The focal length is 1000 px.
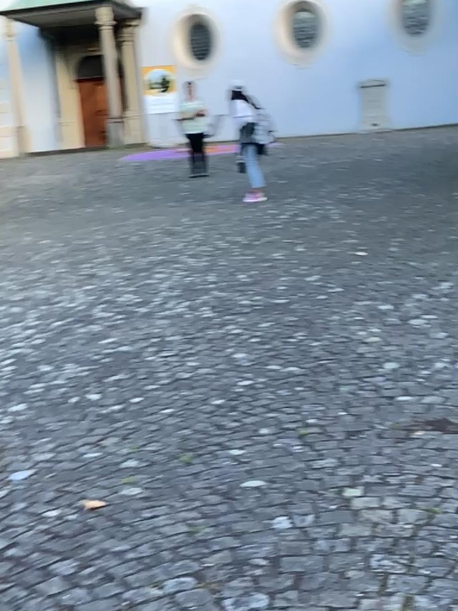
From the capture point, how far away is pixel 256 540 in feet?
9.20

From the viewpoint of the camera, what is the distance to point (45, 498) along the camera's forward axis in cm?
336

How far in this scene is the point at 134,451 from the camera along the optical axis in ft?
12.5

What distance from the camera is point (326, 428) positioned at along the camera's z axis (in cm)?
389

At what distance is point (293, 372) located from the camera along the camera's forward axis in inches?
190

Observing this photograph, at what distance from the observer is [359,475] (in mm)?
3302

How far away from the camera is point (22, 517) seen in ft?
10.5

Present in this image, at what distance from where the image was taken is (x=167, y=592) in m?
2.51
